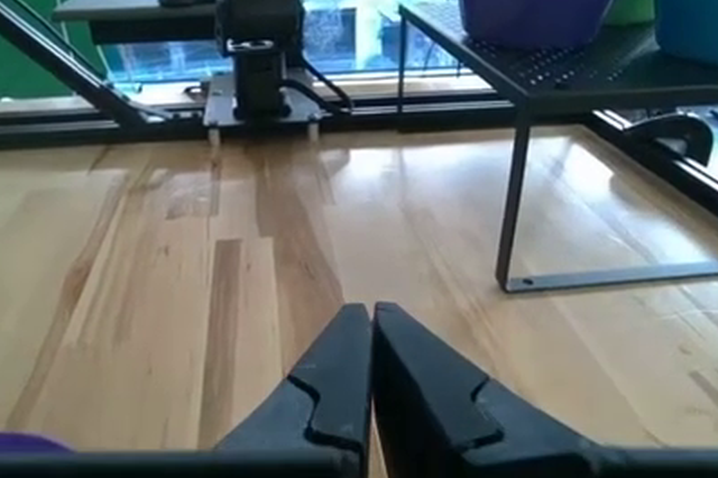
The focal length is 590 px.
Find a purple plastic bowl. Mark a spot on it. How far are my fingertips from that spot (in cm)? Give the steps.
Where the fingertips would meet: at (375, 329), depth ≈ 10.9 cm
Purple plastic bowl: at (522, 15), depth ≈ 40.0 cm
Ahead = object depth - fingertip depth = 40.0 - 10.9 = 29.1 cm
Right of the fingertips ≈ 12.9 cm
Down from the fingertips ≈ -16.5 cm
Distance = √(ahead² + right² + down²) = √(29.1² + 12.9² + (-16.5)²) = 35.9 cm
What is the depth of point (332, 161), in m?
0.587
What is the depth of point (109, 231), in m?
0.471
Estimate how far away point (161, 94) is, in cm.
73.9
